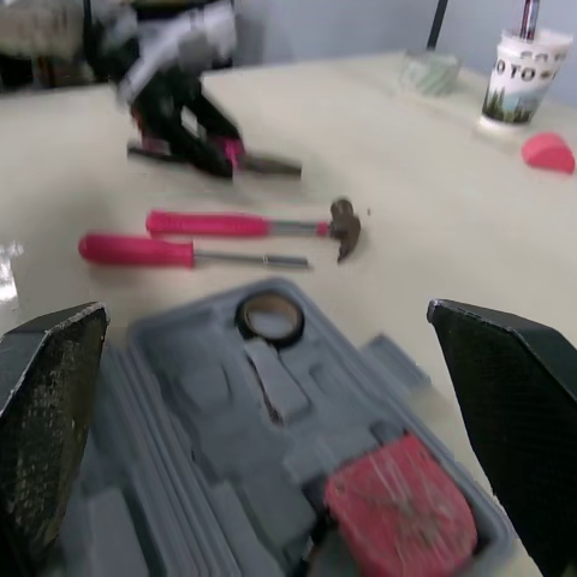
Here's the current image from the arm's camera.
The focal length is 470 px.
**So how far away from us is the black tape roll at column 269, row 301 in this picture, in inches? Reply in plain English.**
The black tape roll at column 269, row 301 has a depth from the camera of 12.5 inches.

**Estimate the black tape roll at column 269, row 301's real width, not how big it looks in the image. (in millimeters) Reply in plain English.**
Edge to edge, the black tape roll at column 269, row 301 spans 45 millimeters.

